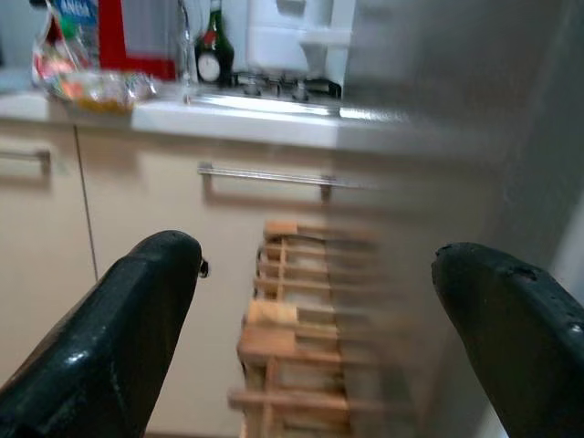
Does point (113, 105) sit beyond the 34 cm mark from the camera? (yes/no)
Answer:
yes
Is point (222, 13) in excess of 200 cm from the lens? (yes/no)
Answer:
no
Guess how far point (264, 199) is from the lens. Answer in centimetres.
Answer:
~58 cm
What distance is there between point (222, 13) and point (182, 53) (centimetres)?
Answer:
~14 cm
